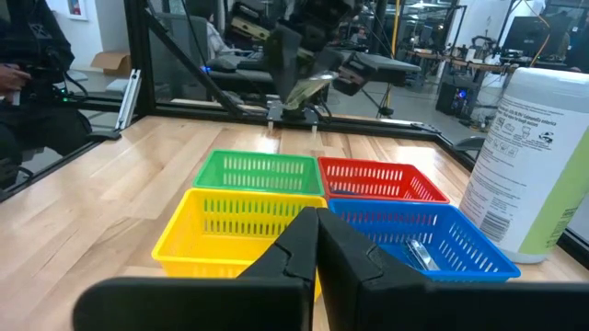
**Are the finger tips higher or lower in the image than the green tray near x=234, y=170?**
lower

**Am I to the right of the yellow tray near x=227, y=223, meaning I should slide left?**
yes

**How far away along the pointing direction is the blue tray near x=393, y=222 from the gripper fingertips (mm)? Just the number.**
209

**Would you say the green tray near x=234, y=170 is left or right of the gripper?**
left

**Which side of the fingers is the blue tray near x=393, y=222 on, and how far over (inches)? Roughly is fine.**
right: 4

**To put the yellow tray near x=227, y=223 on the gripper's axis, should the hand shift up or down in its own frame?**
down

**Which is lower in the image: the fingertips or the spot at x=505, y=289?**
the spot at x=505, y=289

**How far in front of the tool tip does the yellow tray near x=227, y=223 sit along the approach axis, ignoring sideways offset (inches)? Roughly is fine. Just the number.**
8

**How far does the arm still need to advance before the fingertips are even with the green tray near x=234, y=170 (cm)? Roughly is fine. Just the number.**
31

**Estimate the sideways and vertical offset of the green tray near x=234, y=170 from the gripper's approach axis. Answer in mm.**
left: 97 and down: 103

